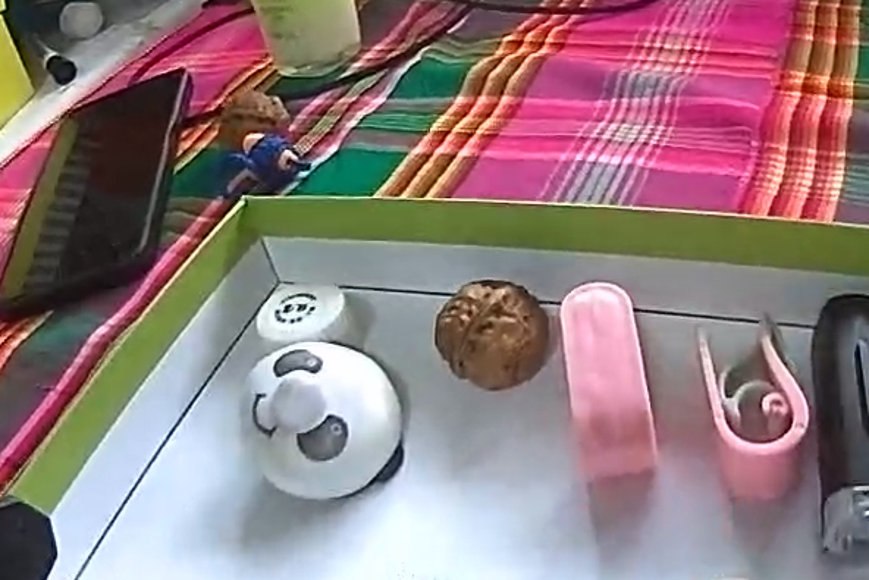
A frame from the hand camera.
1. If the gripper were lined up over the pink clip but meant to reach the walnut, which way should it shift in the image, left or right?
Left.
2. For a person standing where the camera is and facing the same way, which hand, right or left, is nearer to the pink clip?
Right.
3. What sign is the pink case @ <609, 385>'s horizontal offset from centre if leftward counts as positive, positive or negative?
Negative.
